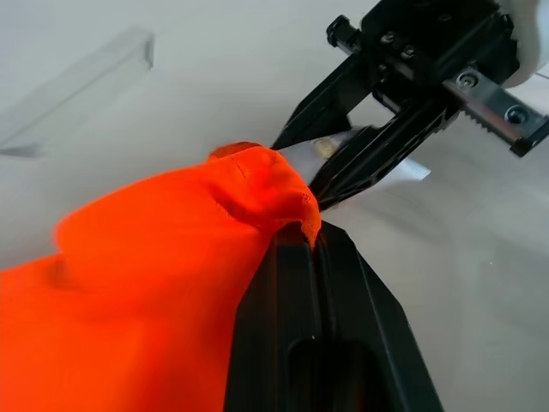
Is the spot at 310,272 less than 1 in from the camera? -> no
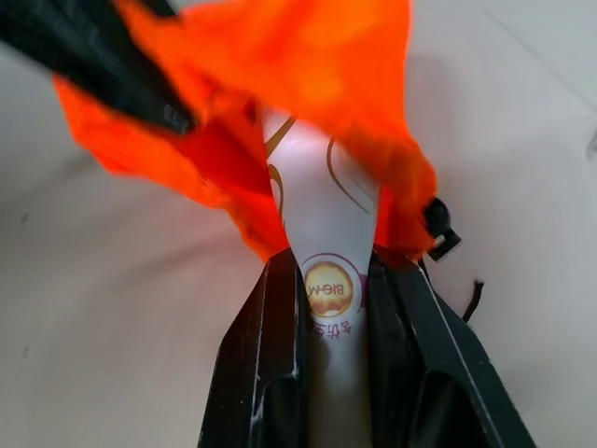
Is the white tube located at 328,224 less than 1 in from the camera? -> no
